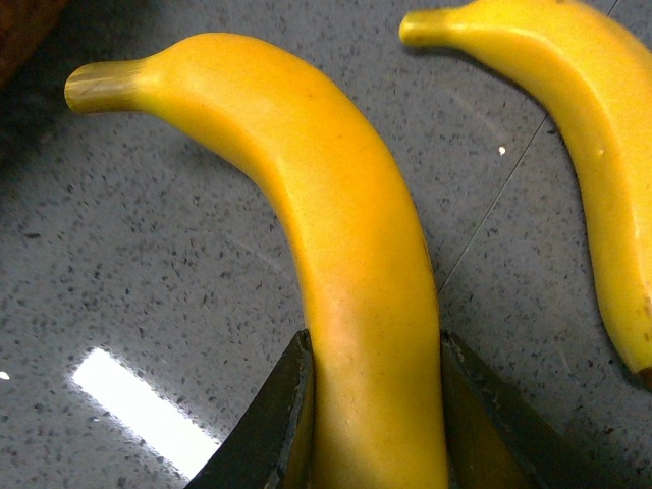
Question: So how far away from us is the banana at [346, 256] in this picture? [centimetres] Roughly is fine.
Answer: 9 centimetres

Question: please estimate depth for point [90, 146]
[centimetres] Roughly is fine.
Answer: 18 centimetres

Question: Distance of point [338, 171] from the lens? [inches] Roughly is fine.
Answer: 4 inches

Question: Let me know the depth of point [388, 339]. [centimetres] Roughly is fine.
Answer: 9 centimetres

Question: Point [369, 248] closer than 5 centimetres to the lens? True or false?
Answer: False

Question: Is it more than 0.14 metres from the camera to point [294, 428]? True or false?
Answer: False

